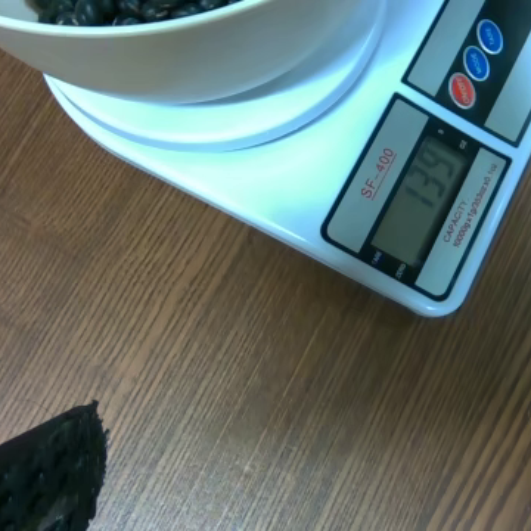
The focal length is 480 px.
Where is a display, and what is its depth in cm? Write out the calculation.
Pixel: (421, 204)
Opposite edges: (394, 256), (449, 148)
Size in the image = √((449 - 394)² + (256 - 148)²) = 121 px
True size ≈ 5.0 cm
Distance = focal length × true size / size in the image = 480 × 5.0 / 121 = 19.8 cm
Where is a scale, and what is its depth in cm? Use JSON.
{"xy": [362, 157], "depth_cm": 18.7}
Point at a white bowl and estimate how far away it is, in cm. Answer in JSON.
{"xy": [198, 58], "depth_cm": 11.8}
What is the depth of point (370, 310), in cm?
19.9
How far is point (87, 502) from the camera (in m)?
0.089
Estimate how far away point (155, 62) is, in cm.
11.6
